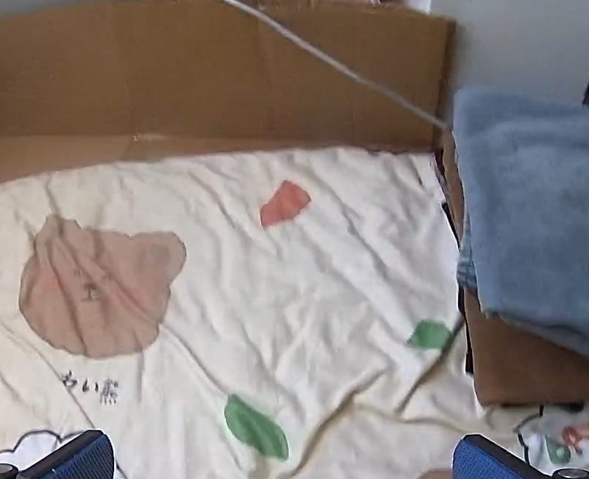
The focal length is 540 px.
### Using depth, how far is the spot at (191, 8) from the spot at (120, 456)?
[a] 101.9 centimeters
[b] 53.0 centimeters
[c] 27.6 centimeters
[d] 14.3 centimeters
b

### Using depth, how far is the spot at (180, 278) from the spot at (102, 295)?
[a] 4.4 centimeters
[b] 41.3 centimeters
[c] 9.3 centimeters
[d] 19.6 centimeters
c

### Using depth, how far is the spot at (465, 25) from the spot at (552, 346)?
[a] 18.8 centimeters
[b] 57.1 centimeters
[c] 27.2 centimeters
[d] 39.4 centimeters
d

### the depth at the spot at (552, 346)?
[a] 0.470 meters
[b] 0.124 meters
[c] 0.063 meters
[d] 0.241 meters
a

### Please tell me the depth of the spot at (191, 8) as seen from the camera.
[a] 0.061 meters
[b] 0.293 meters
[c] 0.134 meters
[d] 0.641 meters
d

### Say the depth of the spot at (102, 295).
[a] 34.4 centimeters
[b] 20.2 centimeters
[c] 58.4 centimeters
c

